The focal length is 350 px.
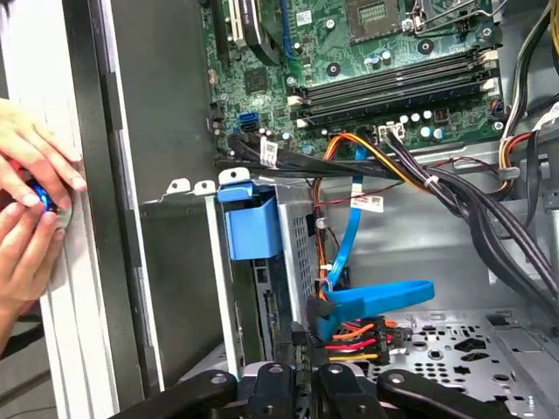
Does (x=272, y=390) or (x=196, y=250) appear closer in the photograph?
(x=272, y=390)

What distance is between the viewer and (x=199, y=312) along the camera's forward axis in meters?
0.268

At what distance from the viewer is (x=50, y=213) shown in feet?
1.291

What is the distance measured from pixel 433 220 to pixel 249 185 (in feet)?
0.626

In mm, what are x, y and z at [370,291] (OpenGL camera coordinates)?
(43, -36, -158)

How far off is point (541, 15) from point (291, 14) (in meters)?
0.194

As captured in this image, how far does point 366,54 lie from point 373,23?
25 millimetres

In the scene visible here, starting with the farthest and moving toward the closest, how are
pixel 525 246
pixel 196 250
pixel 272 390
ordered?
1. pixel 196 250
2. pixel 525 246
3. pixel 272 390

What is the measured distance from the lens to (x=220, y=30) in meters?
0.324

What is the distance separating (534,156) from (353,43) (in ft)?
0.547

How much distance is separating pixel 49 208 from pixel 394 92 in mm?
389

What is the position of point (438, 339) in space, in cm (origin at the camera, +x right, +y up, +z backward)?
(12.4, -9.7, -26.6)

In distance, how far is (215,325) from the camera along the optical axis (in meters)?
0.288

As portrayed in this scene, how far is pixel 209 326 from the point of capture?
278mm

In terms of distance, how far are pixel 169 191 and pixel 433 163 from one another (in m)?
0.212

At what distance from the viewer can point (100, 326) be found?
0.418 m

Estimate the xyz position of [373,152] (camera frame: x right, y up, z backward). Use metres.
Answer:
(0.068, 0.043, -0.245)

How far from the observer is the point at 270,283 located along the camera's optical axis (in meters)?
0.182

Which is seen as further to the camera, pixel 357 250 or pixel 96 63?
pixel 357 250

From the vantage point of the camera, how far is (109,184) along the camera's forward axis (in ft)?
0.606

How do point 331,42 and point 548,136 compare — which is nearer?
point 548,136

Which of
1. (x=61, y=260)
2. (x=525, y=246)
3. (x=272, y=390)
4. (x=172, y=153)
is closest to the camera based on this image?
(x=272, y=390)

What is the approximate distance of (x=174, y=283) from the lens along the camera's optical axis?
242 mm
